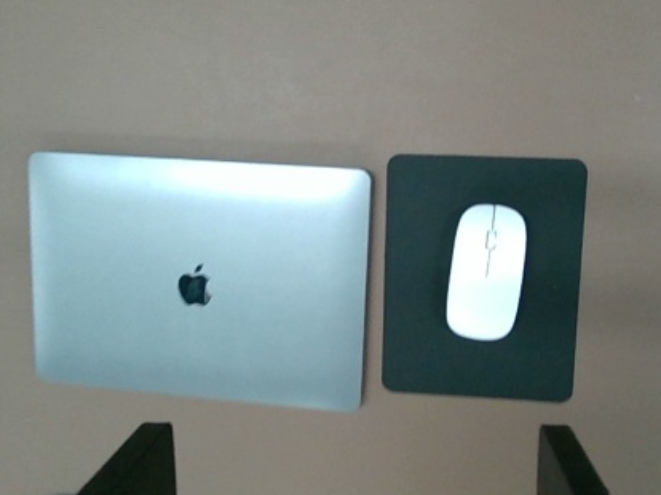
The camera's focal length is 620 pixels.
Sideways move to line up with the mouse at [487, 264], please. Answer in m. To line the gripper up with the mouse at [487, 264], it needs to move 0.085 metres to the right.
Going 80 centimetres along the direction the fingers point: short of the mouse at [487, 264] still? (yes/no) no
